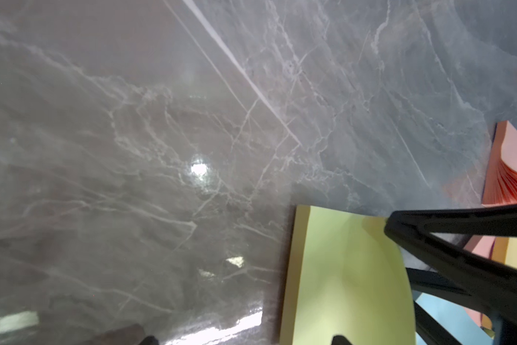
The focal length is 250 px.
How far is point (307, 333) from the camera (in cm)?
12.6
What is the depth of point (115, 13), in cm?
9.1
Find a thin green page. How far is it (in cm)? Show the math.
Pixel: (348, 289)
Endpoints: (286, 285), (412, 303)
Size in pixels = sqrt((412 - 286)^2 + (303 - 285)^2) = 127 px
True size: about 6.6 cm
Distance from the camera = focal length * true size / size in pixels = 250 * 6.6 / 127 = 13.0 cm
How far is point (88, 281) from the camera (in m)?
0.093
